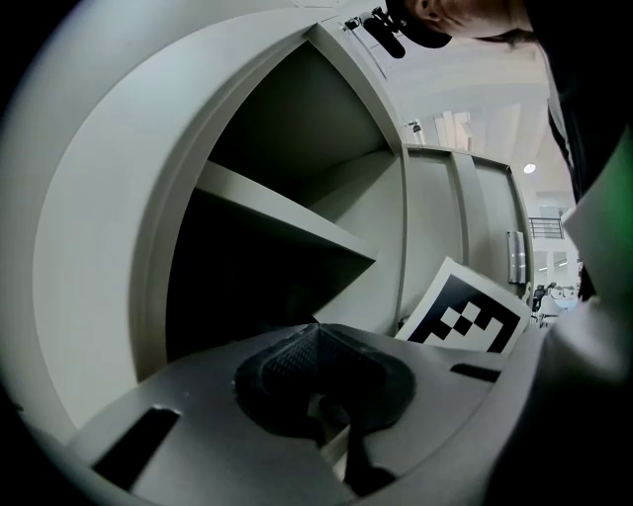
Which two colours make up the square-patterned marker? Black and white.
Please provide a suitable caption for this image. A wide-angle view from a gripper facing an open, pale cabinet in a bright indoor space.
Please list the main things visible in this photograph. The view includes a pale open cabinet with a shelf, a patterned marker, part of a gripper, and part of a person.
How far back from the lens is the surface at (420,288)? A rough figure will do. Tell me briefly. Estimated at 193 millimeters.
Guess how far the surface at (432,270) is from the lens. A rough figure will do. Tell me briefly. Looks like 190 millimeters.
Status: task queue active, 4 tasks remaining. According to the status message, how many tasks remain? 4 tasks.
